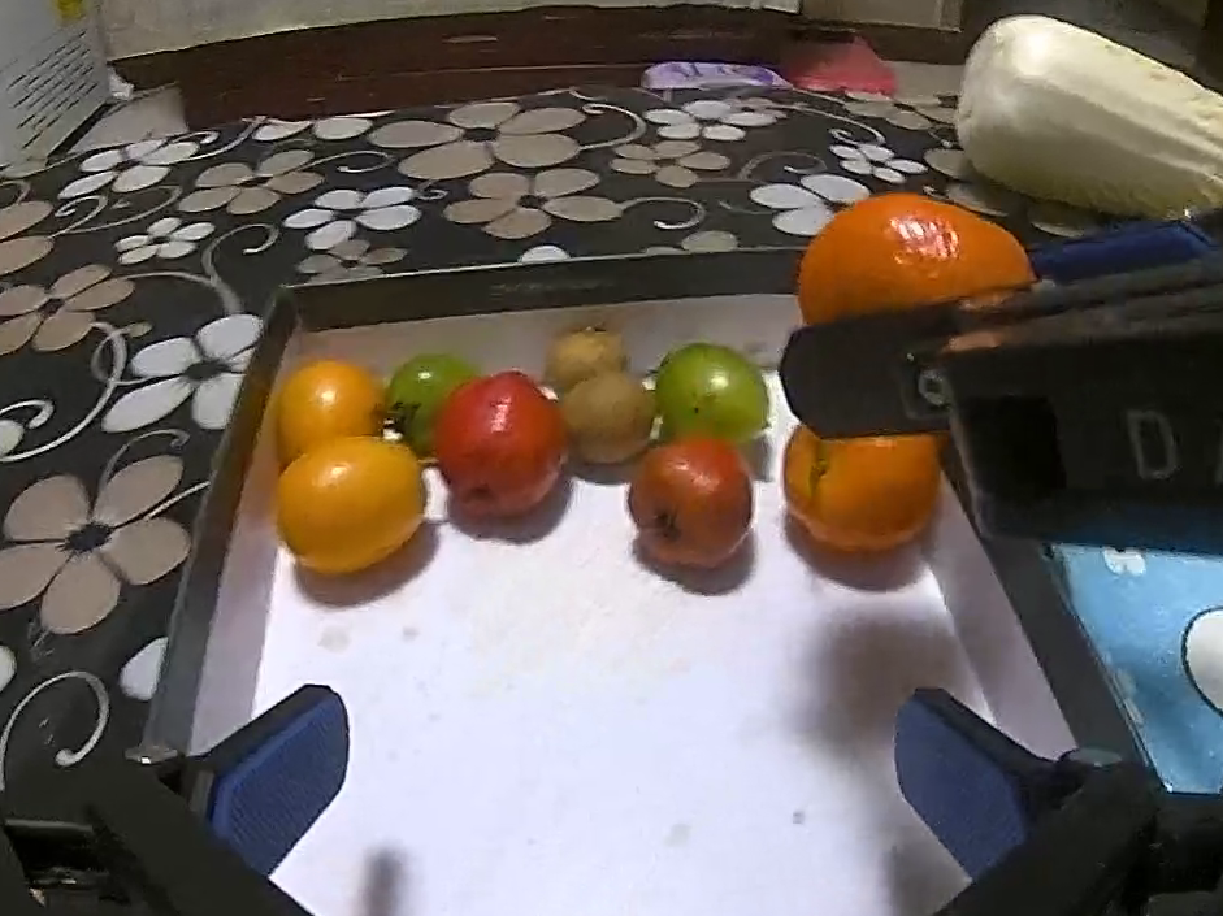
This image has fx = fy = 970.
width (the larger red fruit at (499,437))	3.3 centimeters
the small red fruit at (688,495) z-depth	22.5 centimeters
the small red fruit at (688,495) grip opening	2.9 centimeters
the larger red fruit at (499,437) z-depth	23.8 centimeters
